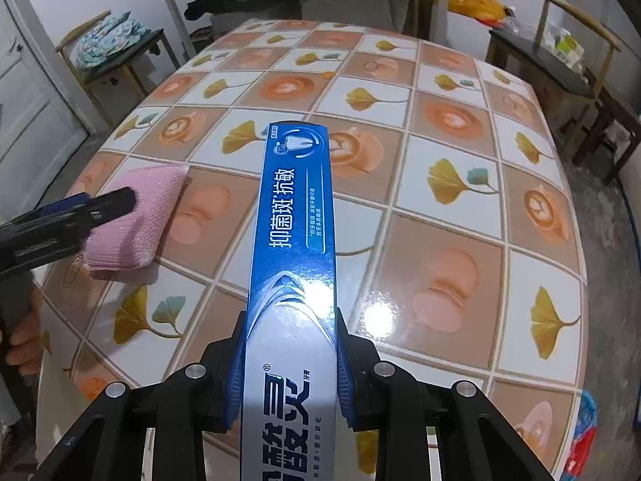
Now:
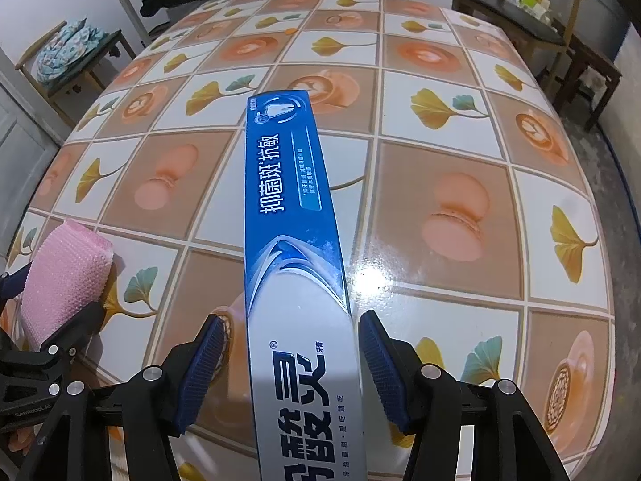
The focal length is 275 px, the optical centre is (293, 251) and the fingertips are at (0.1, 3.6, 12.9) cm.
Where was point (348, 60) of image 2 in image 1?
[377, 118]
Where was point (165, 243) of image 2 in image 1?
[194, 278]
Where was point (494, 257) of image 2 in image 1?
[472, 330]
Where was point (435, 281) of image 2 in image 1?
[414, 345]
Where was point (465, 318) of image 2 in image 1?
[434, 378]
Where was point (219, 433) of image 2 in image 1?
[220, 438]
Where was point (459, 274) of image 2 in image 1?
[437, 342]
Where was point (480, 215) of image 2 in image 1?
[467, 292]
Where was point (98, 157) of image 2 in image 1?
[135, 176]
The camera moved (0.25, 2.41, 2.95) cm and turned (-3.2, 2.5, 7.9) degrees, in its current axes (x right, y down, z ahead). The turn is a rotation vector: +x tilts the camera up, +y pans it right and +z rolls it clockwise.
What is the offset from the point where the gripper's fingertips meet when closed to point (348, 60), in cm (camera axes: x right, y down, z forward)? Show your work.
Match in image 1: (377, 118)
Lens distortion: too large to triangulate
Estimated depth ≈ 21.0 cm
Right of the camera ≈ 5.1 cm
Down from the camera ≈ -18.0 cm
From the fingertips = (right, down, depth) - fingertips = (5.1, -18.0, 21.0) - (0.1, 3.6, 12.9) = (5.0, -21.6, 8.1) cm
Is that point where the fingertips would close? no
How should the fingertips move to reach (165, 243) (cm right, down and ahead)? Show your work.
Match in image 1: (194, 278)
Lens distortion: too large to triangulate
Estimated depth ≈ 16.1 cm
Right of the camera ≈ -8.2 cm
Down from the camera ≈ -0.5 cm
From the fingertips = (right, down, depth) - fingertips = (-8.2, -0.5, 16.1) - (0.1, 3.6, 12.9) = (-8.3, -4.1, 3.2) cm
Is that point where the fingertips would close? no
